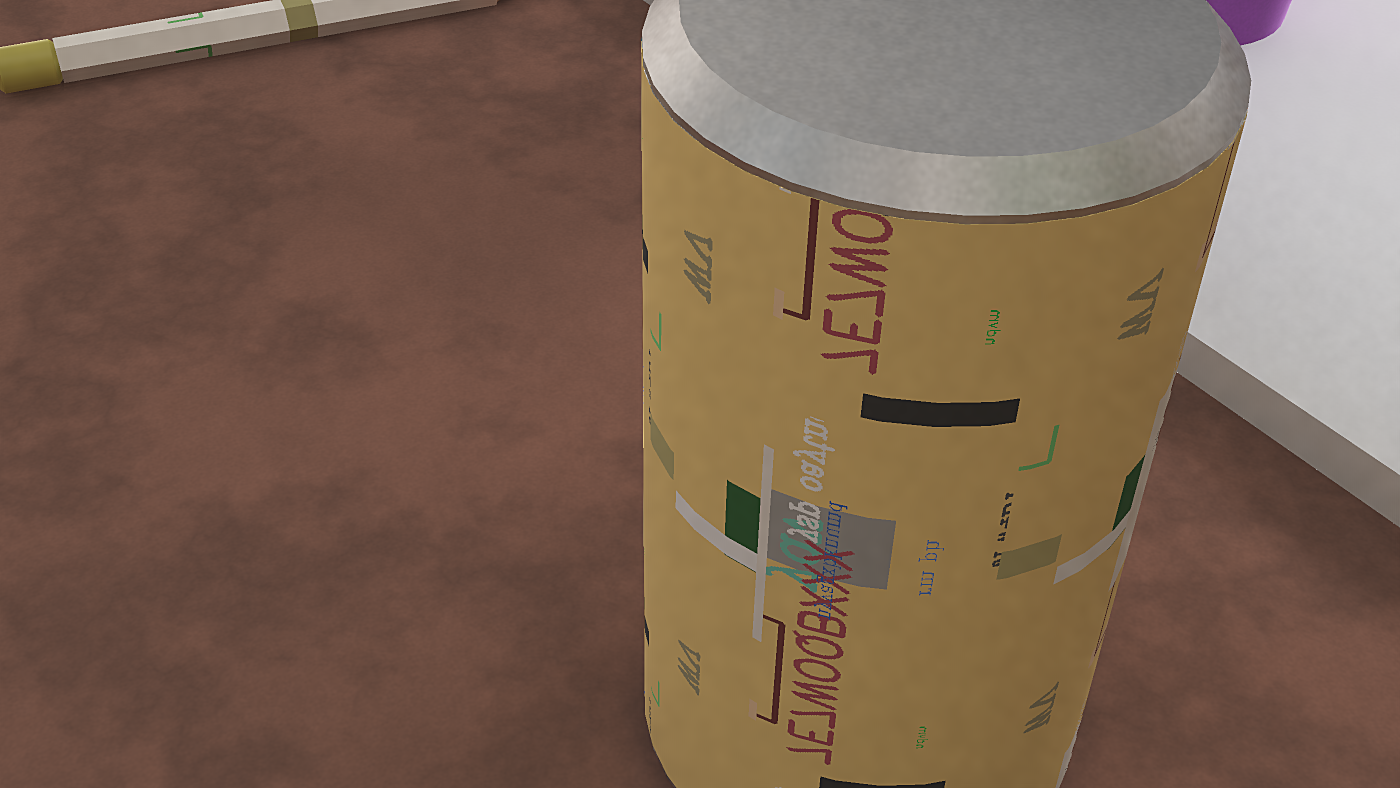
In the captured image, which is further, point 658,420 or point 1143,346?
point 658,420

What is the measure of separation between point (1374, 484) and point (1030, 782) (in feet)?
0.35

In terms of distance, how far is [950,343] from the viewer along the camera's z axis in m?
0.17

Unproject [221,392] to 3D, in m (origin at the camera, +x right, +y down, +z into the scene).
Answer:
(-0.091, 0.000, 0.313)

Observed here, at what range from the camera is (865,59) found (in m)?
0.17

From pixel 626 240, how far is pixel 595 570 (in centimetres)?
9.5

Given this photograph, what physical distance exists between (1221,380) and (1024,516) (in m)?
0.14

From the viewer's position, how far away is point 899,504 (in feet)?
0.60

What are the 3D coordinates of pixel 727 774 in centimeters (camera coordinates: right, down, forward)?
(0.4, 5.2, 22.7)

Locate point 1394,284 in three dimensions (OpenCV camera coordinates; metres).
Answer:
(0.138, -0.022, 0.329)

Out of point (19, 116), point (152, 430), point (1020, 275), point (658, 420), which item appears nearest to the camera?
point (1020, 275)

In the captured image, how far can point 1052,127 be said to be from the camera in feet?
0.53

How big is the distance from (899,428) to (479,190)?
0.21 m

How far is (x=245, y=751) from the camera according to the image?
0.25 meters

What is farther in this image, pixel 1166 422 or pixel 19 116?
pixel 19 116

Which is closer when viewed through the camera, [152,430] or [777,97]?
[777,97]

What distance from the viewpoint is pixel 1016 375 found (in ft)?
0.56

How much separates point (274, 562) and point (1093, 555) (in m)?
0.14

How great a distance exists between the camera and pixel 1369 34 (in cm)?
40.6

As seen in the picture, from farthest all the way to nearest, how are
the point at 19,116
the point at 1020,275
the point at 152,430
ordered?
the point at 19,116 → the point at 152,430 → the point at 1020,275

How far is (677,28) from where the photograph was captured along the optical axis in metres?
0.17

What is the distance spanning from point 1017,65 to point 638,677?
130 millimetres

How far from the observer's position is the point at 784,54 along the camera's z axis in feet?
0.56
